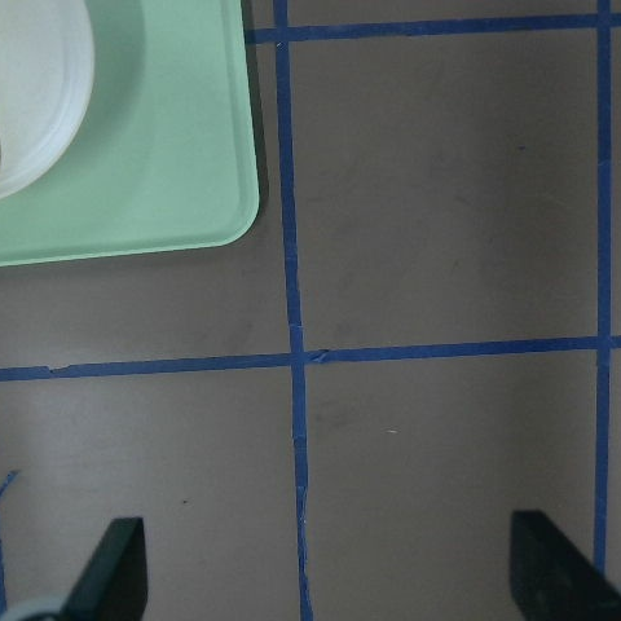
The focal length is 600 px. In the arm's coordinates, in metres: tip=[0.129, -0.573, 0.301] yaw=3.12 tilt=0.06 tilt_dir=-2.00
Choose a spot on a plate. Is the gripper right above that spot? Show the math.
Plate: at (36, 42)
Spot straight below the gripper: (289, 370)
Gap right in the picture ≈ -0.171 m
Gap up in the picture ≈ 0.239 m
Picture right, in the arm's axes = (cos(yaw), sin(yaw)) = (cos(3.12), sin(3.12)) = (-1.000, 0.022)
Picture up, in the arm's axes = (-sin(yaw), cos(yaw)) = (-0.022, -1.000)
Move = gap right × picture right + gap up × picture up = -0.171 × (-1.000, 0.022) + 0.239 × (-0.022, -1.000) = (0.166, -0.243) m
Goal = tip + move = (0.129, -0.573) + (0.166, -0.243) = (0.295, -0.816) m
Length of the move = √(0.166² + (-0.243)²) = 0.294 m
Lined up (within 0.02 m)? 0.294 ≥ 0.02, so no
